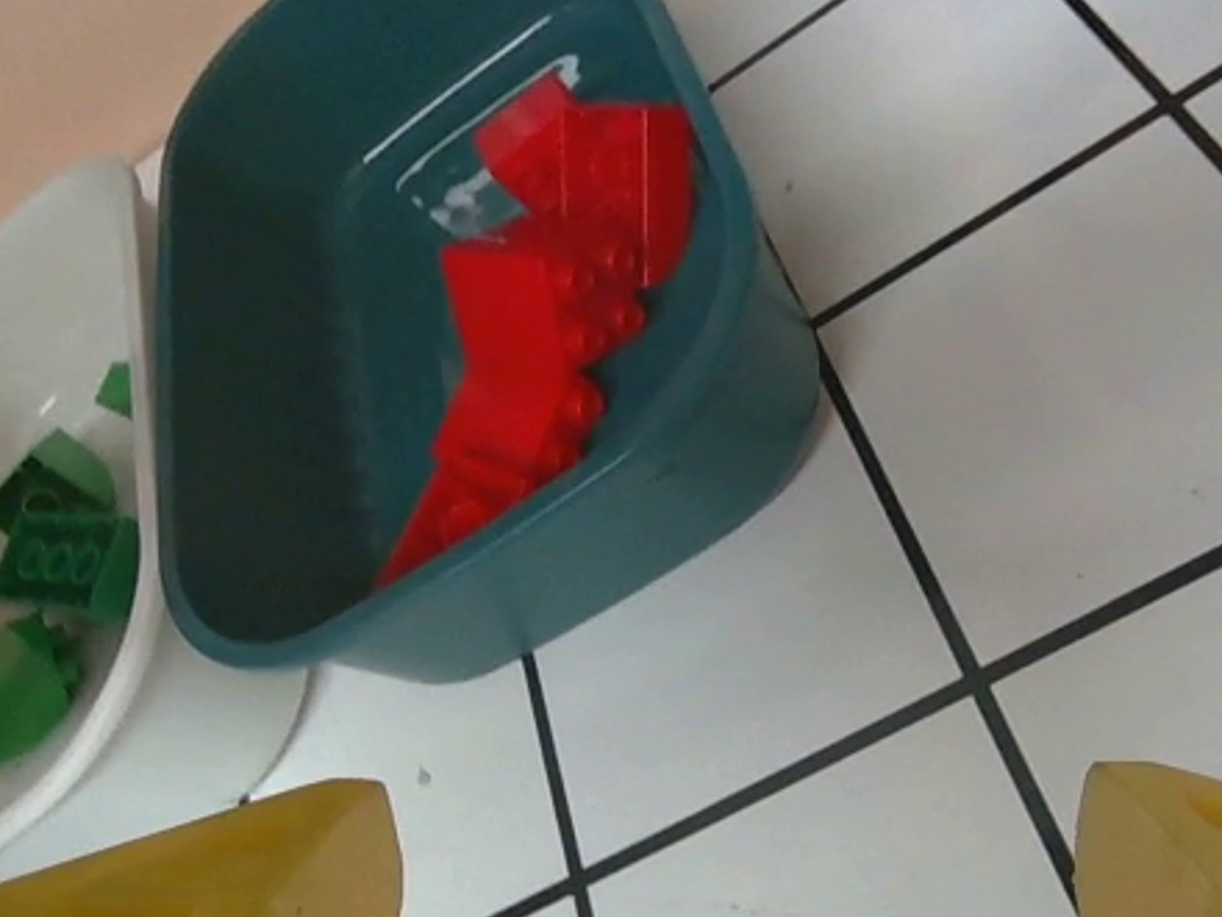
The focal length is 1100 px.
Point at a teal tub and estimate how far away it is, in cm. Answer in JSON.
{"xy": [323, 168], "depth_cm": 38.5}
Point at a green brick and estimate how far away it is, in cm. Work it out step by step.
Location: (70, 562)
Edge pixels: (57, 606), (76, 514)
Apparent size = √((76 - 57)² + (606 - 514)²) = 94 px
True size ≈ 3.1 cm
Distance = focal length × true size / apparent size = 1100 × 3.1 / 94 = 36.3 cm
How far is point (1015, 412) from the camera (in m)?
0.240
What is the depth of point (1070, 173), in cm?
25.9
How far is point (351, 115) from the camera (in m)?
0.383
